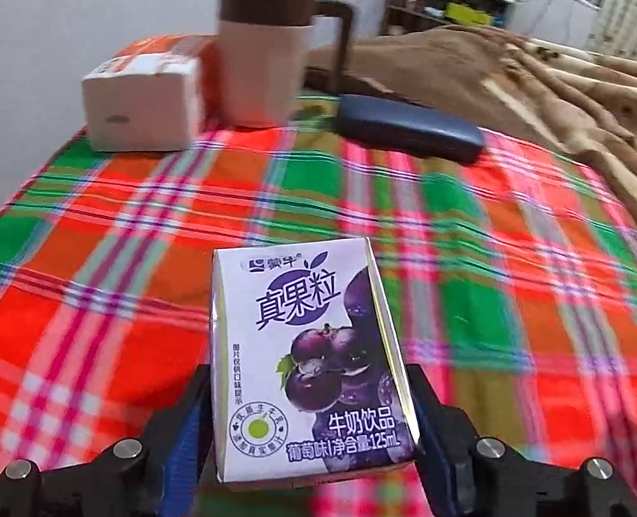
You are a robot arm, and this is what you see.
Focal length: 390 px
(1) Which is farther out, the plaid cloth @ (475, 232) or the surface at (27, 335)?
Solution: That's the plaid cloth @ (475, 232).
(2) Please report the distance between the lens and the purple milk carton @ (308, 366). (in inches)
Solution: Roughly 3.8 in.
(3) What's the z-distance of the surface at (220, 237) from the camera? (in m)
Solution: 0.221 m.
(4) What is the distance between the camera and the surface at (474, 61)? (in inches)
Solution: I'd estimate 26.5 in.
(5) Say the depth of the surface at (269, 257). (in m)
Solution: Its depth is about 0.119 m.
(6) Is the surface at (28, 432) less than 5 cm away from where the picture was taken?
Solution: no
